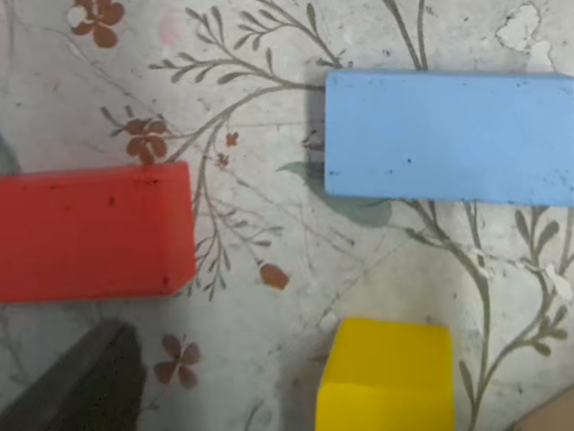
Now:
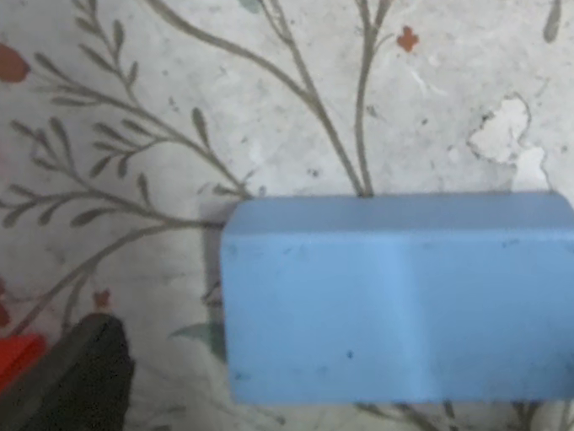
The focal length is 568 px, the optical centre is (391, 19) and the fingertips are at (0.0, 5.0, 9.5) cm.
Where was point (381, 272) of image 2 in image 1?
[432, 102]
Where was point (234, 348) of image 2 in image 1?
[330, 156]
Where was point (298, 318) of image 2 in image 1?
[375, 132]
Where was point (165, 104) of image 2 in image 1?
out of view
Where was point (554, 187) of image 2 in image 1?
[557, 70]
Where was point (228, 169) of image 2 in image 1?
[328, 48]
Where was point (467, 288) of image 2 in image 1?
[492, 118]
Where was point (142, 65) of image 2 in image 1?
out of view
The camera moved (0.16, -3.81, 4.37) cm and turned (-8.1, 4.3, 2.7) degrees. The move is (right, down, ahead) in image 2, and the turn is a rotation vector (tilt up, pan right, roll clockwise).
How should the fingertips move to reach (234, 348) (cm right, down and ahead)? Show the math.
In image 1: (330, 156)
Lens distortion: small
With the camera's turn undone = (330, 156) rotated by (8.1, -4.3, -2.7) degrees = (293, 78)
Shift in y = 78 - 348 = -270 px
Pixels from centre = 78 - 19 = 59 px
Depth = (focal length * move down - pixels from centre * move ahead) / shift = (568 * (-3.81) - 59 * 4.37) / (-270) = (-2164.08 - 257.83) / (-270) = -2421.91 / (-270) = 9.0 cm
Right of the camera: about -2.5 cm
Down from the camera: about 4.9 cm
Offset = (right, down, depth) - fingertips = (-2.5, 4.9, 9.0) - (0.0, 5.0, 9.5) = (-2.5, -0.1, -0.5) cm
Would the fingertips close on that exact spot? maybe
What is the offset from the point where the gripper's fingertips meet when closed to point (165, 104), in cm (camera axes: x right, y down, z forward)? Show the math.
In image 1: out of view, so can't triangulate
Depth: about 10.1 cm
Right of the camera = (x - centre x) * depth / focal length = (165 - 391) * 10.1 / 568 = -4.0 cm
Down from the camera = (y - centre y) * depth / focal length = (104 - 19) * 10.1 / 568 = 1.5 cm
Offset = (right, down, depth) - fingertips = (-4.0, 1.5, 10.1) - (0.0, 5.0, 9.5) = (-4.0, -3.5, 0.6) cm
Would the fingertips close on that exact spot? no
